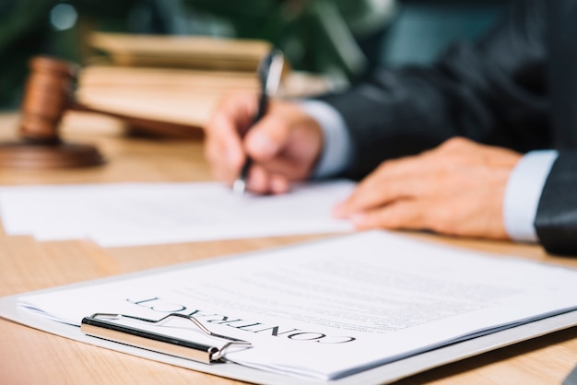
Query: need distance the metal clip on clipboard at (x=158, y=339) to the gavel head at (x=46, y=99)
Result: 595 millimetres
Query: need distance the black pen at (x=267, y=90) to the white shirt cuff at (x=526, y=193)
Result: 356 millimetres
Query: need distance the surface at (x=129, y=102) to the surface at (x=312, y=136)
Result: 306 millimetres
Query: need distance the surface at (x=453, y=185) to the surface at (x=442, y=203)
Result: 18 millimetres
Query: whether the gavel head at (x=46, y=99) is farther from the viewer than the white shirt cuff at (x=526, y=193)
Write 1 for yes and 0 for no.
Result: 1
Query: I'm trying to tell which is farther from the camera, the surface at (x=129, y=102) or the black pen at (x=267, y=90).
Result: the surface at (x=129, y=102)
